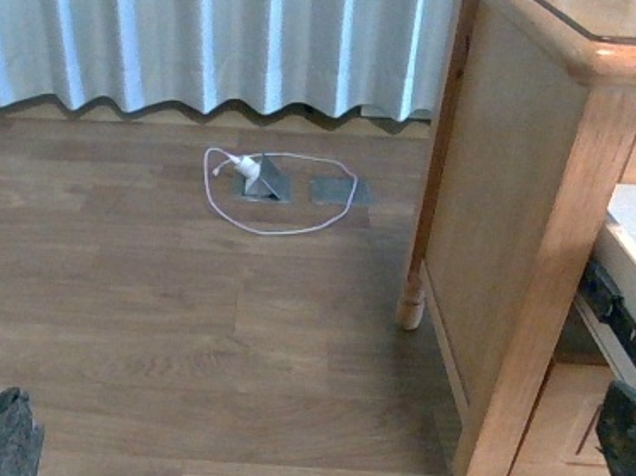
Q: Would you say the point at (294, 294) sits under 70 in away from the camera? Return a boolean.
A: true
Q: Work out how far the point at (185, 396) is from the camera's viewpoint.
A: about 34.2 in
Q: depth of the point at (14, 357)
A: about 35.5 in
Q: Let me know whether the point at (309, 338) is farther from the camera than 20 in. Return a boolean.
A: true
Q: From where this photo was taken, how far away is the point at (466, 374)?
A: about 27.0 in
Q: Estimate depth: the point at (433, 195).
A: about 35.4 in
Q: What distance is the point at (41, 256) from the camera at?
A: about 44.4 in
